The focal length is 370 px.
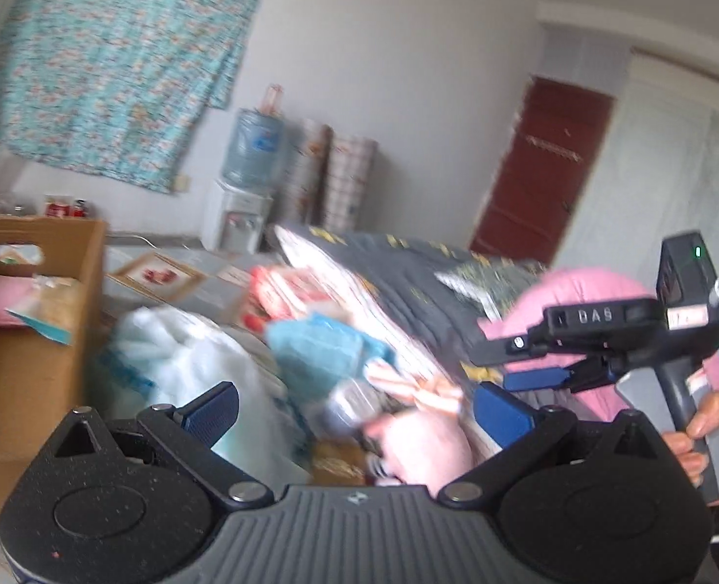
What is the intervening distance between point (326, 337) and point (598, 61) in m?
3.09

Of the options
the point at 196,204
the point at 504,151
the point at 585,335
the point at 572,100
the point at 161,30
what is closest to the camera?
the point at 585,335

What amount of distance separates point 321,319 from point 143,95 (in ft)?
5.42

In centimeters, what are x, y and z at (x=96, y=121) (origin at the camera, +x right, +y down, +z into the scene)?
(-126.0, -82.6, 128.0)

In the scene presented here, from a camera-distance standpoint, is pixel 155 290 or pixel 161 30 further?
pixel 161 30

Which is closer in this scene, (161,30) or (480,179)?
(161,30)

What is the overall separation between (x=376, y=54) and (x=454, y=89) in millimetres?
688

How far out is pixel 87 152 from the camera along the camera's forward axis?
1.33 metres

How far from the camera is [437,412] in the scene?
0.39 m

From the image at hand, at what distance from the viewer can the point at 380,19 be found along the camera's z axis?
5.812 feet

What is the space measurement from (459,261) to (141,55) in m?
1.70

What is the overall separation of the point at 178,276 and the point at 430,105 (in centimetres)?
223.9

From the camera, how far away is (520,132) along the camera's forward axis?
261.5 cm

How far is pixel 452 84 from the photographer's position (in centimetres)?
224.8

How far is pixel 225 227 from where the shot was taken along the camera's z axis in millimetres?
1763

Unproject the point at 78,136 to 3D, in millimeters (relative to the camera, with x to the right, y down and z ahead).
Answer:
(-1349, -755, 1256)

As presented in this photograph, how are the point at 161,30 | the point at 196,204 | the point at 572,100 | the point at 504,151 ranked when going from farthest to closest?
the point at 504,151, the point at 572,100, the point at 196,204, the point at 161,30

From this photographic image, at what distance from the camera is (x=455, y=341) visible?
64.4 centimetres

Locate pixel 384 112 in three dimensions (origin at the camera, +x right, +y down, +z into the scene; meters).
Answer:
(0.155, -1.124, 2.105)

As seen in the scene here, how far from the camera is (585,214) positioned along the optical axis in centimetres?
226.3

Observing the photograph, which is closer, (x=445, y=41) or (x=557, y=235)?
(x=445, y=41)

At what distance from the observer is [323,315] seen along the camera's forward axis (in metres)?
0.50

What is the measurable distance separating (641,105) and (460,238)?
1.94 metres
